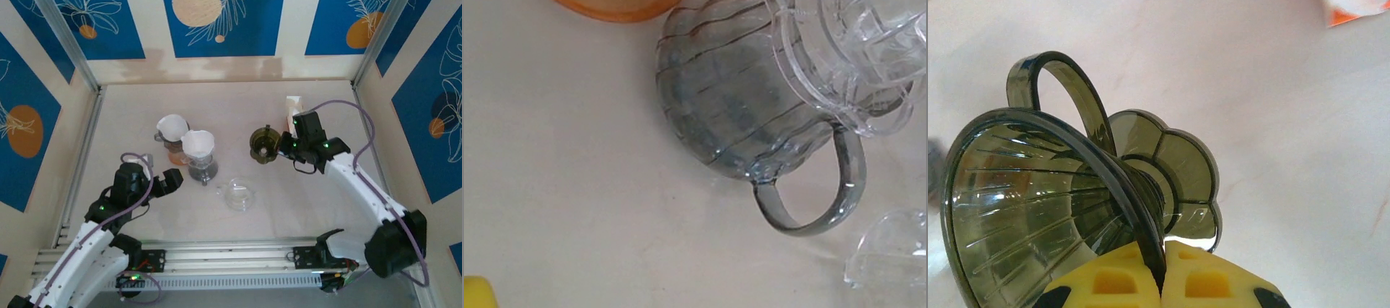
> How far is it from the fingertips to the grey server at (736, 88) (mm)?
About 122 millimetres from the grey server at (736, 88).
